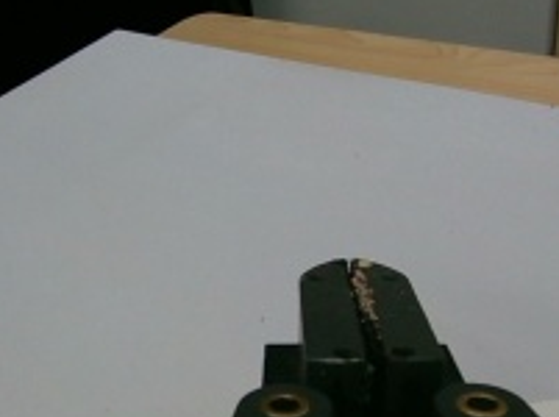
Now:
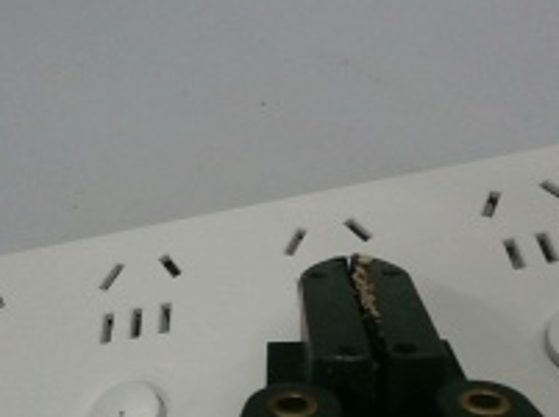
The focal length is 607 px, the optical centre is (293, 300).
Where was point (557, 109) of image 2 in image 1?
[500, 339]
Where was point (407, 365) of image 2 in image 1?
on the gripper
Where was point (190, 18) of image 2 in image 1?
[202, 219]
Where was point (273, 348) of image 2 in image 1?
on the gripper
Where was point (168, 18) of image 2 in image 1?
[183, 217]
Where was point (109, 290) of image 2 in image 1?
out of view
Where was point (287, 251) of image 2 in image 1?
out of view
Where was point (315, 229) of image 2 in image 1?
out of view
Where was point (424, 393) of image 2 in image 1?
on the gripper
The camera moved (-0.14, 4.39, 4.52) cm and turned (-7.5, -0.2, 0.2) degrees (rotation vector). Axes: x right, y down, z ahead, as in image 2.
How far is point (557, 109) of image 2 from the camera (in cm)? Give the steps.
Same point in image 1: (500, 339)
Lens distortion: small
With the camera's turn undone = (500, 339) rotated by (7.5, 0.2, -0.2) degrees = (502, 259)
Parallax in y = 259 − 109 = 150 px
Pixels from centre = 259 − 300 = -41 px
Depth = (focal length × move down − pixels from centre × move ahead) ÷ parallax = (607 × 4.39 − (-41) × 4.52) ÷ 150 = (2664.73 − (-185.32)) ÷ 150 = 2850.05 ÷ 150 = 19.0 cm
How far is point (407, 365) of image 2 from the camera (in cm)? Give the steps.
Same point in image 1: it moves with the camera, so can't triangulate
Depth by eye ≈ 7.5 cm
